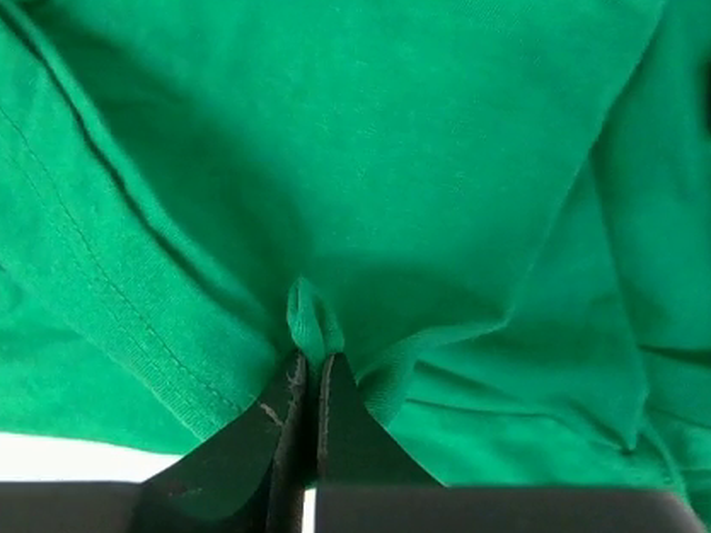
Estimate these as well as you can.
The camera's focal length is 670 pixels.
distance camera pixel 184,319
Answer: 18 centimetres
Measure how far pixel 184,319 and pixel 258,324 are from each other.
Answer: 2 centimetres
Can you tell how far pixel 507,295 is from the camera?
Answer: 18 centimetres
what is distance of pixel 657,143 to the camera
Answer: 16 centimetres
Say the depth of pixel 430,252.
Answer: 18 centimetres
What's the depth to pixel 178,57?
Answer: 17 centimetres
Distance, pixel 638,155 to pixel 178,57?
Answer: 12 centimetres
Report the depth value at pixel 258,324.
Answer: 18 centimetres
